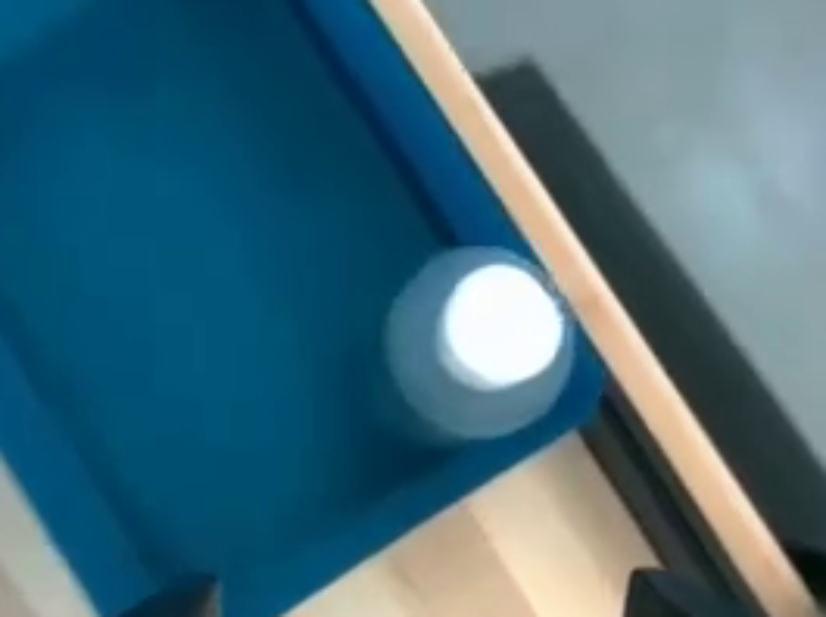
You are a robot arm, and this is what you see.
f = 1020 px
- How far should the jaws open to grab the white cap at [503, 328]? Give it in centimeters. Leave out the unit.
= 3.0
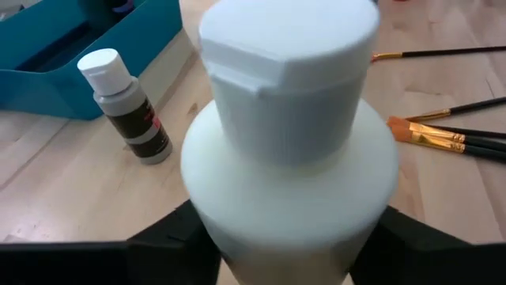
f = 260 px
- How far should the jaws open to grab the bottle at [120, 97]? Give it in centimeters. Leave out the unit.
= 3.2
